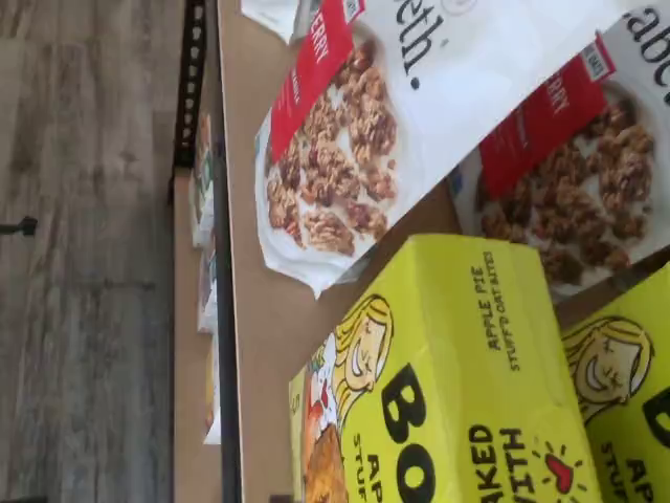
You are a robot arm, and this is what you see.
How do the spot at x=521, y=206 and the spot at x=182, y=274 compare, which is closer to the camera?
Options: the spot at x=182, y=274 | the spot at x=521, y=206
the spot at x=521, y=206
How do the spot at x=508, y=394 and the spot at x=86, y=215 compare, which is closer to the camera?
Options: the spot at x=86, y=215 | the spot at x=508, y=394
the spot at x=508, y=394
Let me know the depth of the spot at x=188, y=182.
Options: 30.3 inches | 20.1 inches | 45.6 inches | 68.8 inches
45.6 inches
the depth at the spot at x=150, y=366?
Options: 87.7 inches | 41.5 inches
41.5 inches
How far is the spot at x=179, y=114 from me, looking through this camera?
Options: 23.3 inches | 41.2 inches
41.2 inches
